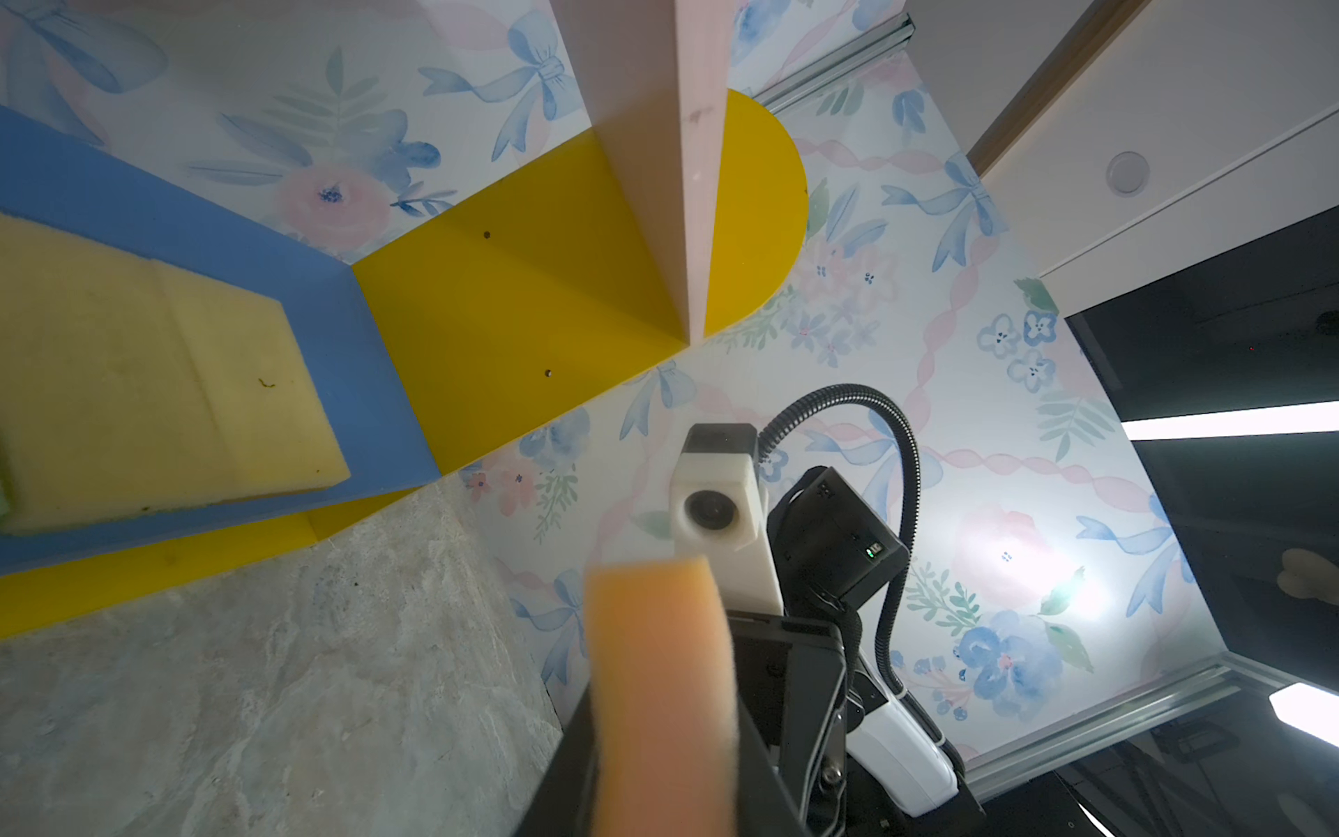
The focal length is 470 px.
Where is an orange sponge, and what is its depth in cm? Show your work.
Pixel: (694, 745)
Edge pixels: (592, 701), (736, 696)
Size in pixels = √((736 − 592)² + (701 − 696)²) = 144 px
Actual size ≈ 2.6 cm
Distance = focal length × actual size ÷ size in pixels = 470 × 2.6 ÷ 144 = 8.5 cm
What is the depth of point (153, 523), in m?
0.20
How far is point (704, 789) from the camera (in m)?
0.07
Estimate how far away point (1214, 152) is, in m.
1.38
